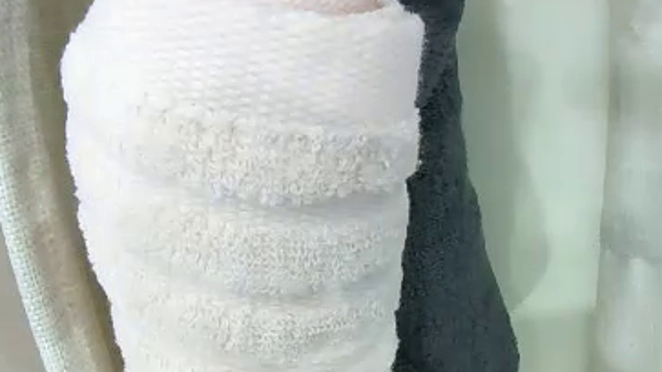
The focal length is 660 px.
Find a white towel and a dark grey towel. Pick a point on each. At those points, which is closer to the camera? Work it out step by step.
White towel: pixel (241, 128), depth ≈ 10.0 cm
Dark grey towel: pixel (456, 367), depth ≈ 21.5 cm
Comparison: 10.0 < 21.5
Closer to the camera: white towel
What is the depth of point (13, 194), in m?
0.133
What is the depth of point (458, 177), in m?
0.190
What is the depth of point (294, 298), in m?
0.120
